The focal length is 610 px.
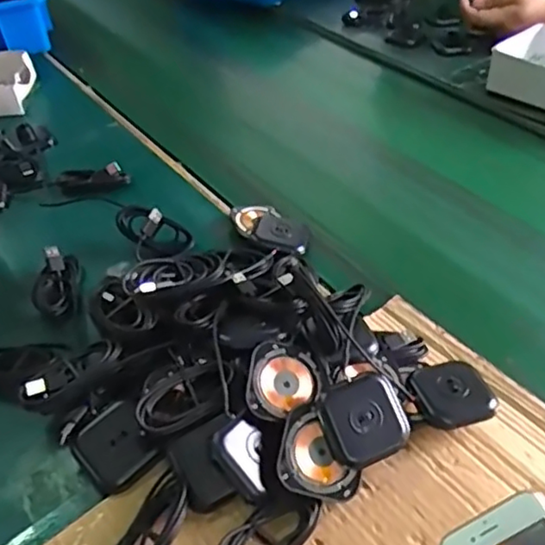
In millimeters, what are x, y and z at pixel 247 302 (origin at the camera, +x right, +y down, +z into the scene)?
(-20, 25, 527)

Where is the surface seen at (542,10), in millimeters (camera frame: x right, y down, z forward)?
(411, -398, 880)

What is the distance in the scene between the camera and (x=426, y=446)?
0.453 metres

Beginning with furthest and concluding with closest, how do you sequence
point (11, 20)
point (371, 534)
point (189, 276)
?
point (11, 20) > point (189, 276) > point (371, 534)

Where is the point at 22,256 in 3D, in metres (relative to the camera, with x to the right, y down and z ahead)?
(-0.273, -0.019, 0.695)

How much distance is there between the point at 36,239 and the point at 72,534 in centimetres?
35.1

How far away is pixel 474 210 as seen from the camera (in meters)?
0.741

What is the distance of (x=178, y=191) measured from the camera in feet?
2.316

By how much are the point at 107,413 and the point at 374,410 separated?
0.662 ft

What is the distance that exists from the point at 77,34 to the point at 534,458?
3.629 feet

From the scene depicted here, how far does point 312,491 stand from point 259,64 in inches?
34.91

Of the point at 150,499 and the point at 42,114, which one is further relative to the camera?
the point at 42,114

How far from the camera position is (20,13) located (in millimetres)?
977

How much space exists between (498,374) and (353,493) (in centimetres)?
16.4

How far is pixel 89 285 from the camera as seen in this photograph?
0.611 m

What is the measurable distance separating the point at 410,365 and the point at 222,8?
0.921m

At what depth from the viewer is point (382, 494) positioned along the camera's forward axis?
43.1 centimetres

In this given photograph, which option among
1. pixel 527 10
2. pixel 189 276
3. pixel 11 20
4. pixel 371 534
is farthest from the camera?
pixel 11 20

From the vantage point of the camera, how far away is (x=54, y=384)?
1.601ft

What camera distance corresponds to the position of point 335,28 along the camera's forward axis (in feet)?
3.452

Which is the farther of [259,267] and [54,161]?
[54,161]

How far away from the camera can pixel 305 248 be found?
0.624 meters
